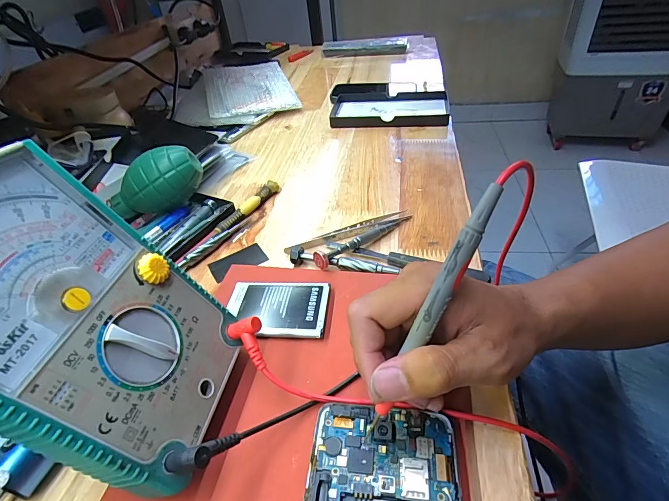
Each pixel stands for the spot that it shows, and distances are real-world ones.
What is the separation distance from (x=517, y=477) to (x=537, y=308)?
0.093 meters

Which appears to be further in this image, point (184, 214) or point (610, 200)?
point (610, 200)

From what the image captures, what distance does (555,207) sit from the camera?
6.442 ft

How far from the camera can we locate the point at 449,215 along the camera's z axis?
0.384 m

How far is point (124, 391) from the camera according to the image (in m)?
0.178

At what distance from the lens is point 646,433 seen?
0.358 meters

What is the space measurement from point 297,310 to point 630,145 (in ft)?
7.837

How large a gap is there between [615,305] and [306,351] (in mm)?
214

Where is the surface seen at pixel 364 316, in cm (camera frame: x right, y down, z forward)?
(1.5, 3.3, 18.5)

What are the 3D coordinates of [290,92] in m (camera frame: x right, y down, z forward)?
(-0.078, -0.279, 0.656)

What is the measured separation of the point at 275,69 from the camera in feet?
2.399

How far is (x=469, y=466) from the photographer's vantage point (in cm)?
20.5

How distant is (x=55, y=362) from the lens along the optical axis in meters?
0.160

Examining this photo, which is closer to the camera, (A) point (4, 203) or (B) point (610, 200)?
(A) point (4, 203)

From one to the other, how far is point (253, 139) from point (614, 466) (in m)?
0.591

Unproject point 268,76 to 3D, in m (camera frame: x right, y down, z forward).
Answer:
(-0.125, -0.330, 0.704)

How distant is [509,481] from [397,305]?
11.5cm

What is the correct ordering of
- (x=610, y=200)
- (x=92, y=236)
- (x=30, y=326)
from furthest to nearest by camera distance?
(x=610, y=200)
(x=92, y=236)
(x=30, y=326)

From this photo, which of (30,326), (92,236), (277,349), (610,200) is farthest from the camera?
(610,200)

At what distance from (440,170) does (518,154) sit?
1998 mm

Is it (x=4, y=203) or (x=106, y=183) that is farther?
(x=106, y=183)

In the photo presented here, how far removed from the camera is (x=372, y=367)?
7.22 inches

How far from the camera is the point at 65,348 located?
165 mm
